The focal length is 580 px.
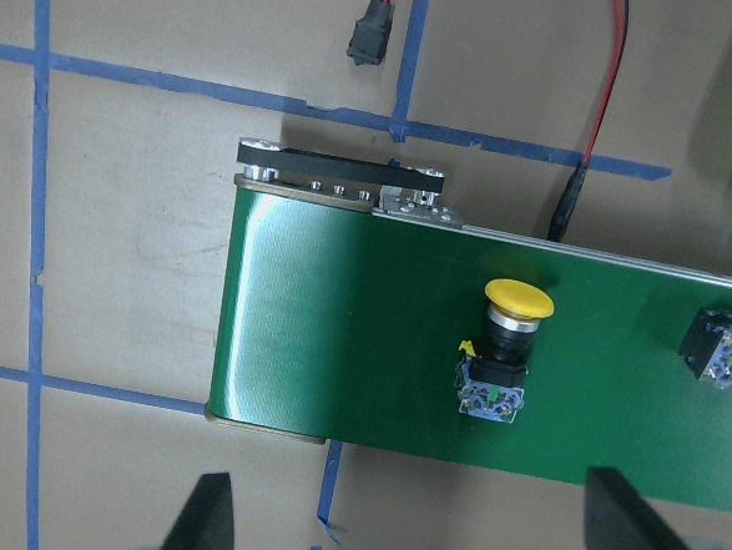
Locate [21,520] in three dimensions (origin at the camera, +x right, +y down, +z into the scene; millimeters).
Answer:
(-292, 209, 485)

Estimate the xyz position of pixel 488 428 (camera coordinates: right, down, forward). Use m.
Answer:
(0.077, 0.096, 0.365)

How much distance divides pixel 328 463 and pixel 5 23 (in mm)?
384

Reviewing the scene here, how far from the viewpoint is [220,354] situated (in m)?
0.357

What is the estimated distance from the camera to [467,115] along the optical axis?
379mm

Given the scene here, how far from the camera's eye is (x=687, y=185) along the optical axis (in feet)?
1.278

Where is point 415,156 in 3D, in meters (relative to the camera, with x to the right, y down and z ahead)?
(0.033, -0.079, 0.388)

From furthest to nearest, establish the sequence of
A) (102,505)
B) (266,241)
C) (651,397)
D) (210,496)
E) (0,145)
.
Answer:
(102,505) → (0,145) → (651,397) → (266,241) → (210,496)

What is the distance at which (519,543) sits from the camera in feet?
1.564

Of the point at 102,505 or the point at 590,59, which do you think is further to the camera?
the point at 102,505

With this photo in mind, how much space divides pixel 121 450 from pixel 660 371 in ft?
1.309

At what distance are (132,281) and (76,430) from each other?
14.0 centimetres

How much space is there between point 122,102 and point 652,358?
37.4 centimetres

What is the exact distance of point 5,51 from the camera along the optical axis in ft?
1.228

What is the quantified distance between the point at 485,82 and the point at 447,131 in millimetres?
38

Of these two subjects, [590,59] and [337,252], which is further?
[590,59]

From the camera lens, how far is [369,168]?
1.108ft

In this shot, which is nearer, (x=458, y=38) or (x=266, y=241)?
(x=266, y=241)

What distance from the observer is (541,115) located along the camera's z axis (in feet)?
1.241

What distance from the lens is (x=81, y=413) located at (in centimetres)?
45.3

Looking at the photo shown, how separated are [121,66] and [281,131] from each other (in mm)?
111

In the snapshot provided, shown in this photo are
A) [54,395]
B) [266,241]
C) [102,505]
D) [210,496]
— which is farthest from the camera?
[102,505]

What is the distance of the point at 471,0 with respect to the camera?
0.359 meters
